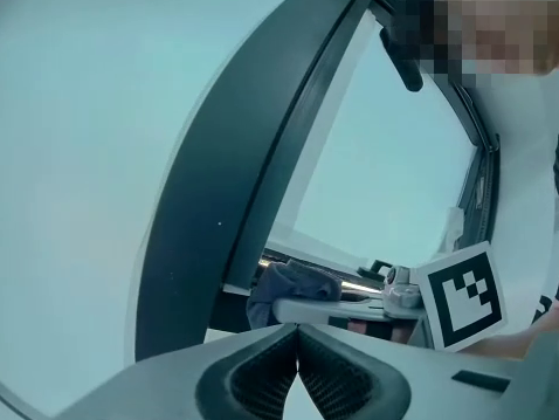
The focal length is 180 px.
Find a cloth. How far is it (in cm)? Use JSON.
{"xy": [291, 284], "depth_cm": 16.3}
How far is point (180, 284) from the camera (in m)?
0.155
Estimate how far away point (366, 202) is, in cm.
46.9
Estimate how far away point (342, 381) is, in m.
0.067
